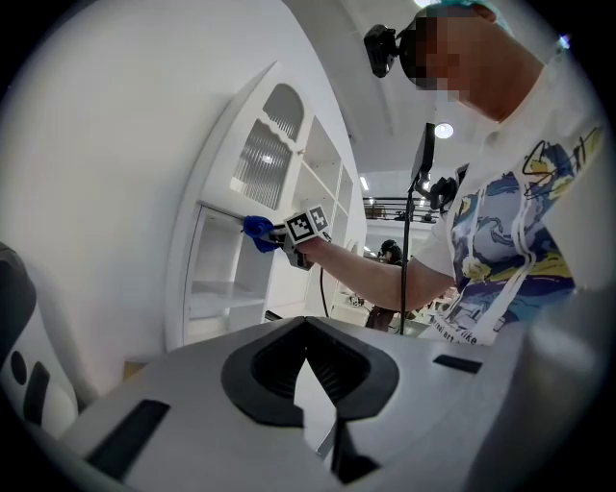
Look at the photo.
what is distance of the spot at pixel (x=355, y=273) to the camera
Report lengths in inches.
approx. 13.2 inches

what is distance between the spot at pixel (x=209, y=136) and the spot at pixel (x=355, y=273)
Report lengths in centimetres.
approx. 70.0 centimetres

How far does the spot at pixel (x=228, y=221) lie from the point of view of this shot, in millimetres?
approx. 360 millimetres

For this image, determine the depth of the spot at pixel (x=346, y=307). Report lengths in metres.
approx. 1.473 metres

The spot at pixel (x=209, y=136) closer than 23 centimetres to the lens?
no

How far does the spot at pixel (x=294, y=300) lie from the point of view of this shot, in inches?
approx. 41.0 inches

